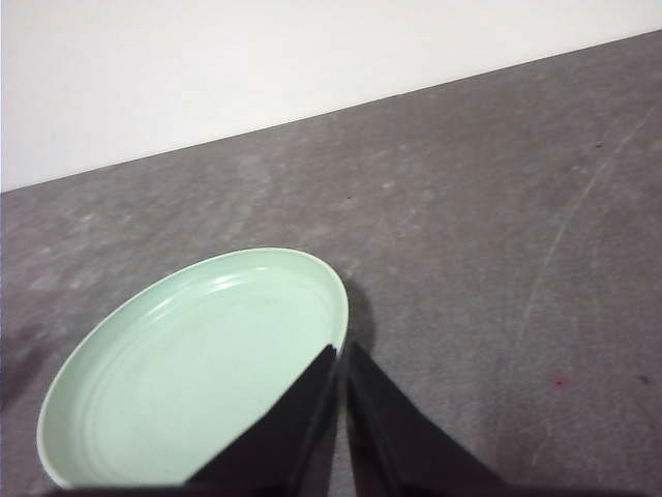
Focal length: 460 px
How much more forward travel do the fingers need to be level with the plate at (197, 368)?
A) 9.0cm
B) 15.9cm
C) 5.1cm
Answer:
B
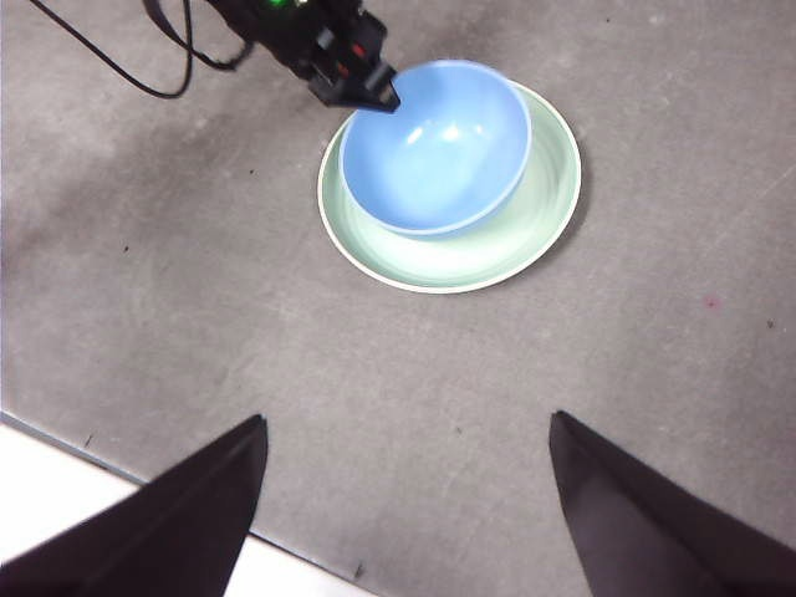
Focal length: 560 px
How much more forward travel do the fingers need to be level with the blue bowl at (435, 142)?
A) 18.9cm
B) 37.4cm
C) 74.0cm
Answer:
B
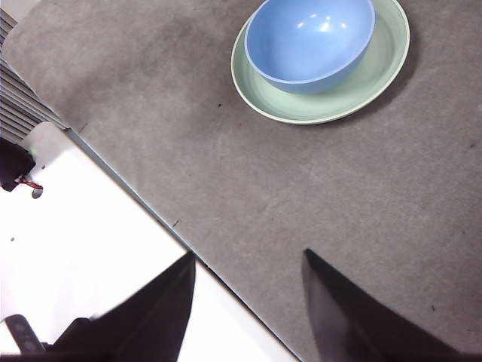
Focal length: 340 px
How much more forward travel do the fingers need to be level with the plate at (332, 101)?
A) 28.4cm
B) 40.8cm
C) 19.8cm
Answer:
A
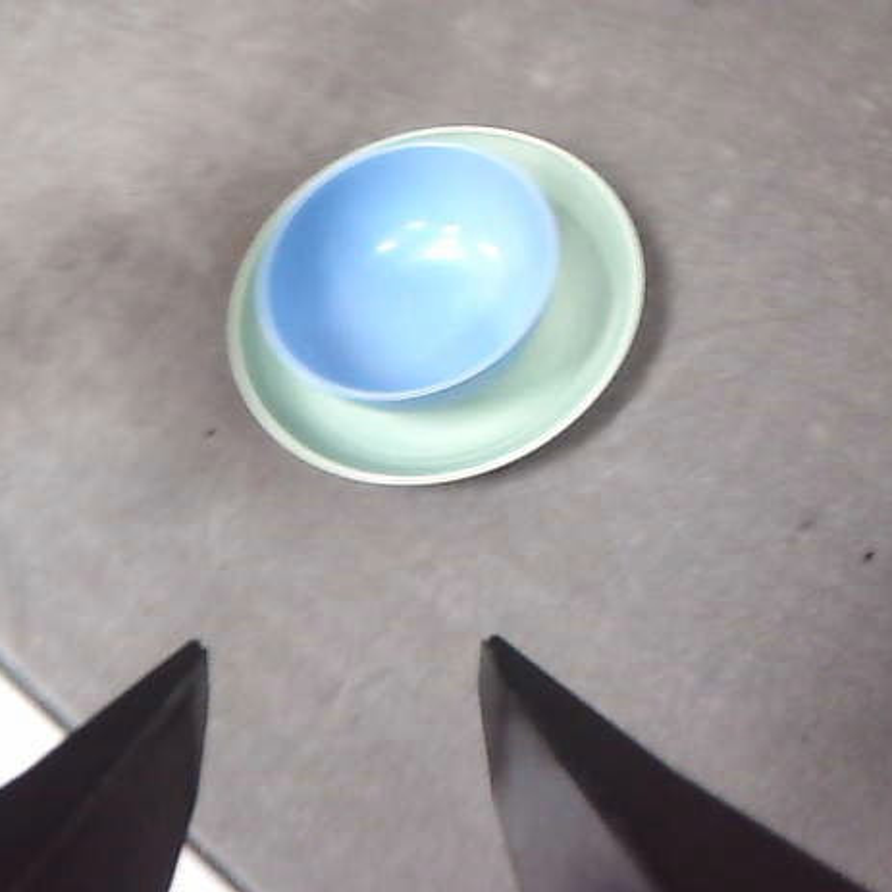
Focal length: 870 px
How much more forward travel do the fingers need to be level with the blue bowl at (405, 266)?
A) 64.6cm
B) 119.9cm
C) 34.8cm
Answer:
C
